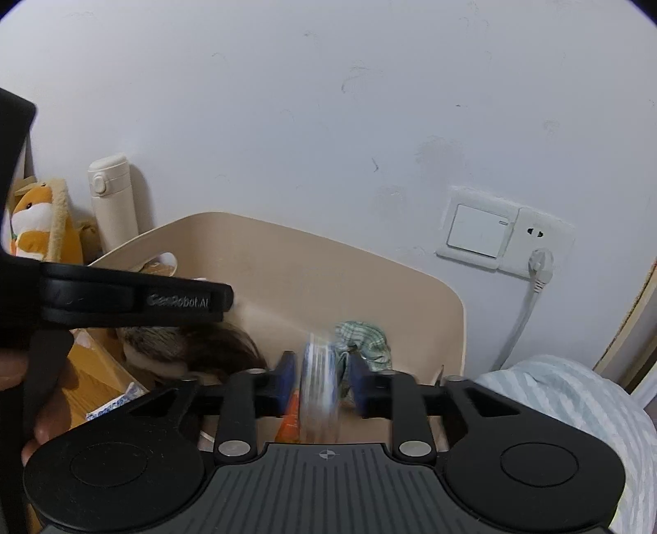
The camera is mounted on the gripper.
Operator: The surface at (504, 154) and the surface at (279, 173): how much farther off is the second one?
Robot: 0.068 m
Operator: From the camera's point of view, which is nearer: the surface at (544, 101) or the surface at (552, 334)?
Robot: the surface at (544, 101)
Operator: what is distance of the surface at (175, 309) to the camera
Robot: 0.118 m
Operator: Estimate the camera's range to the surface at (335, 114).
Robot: 0.291 m
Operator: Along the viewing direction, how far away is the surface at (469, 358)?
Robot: 0.427 m
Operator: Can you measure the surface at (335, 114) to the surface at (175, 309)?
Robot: 0.270 m
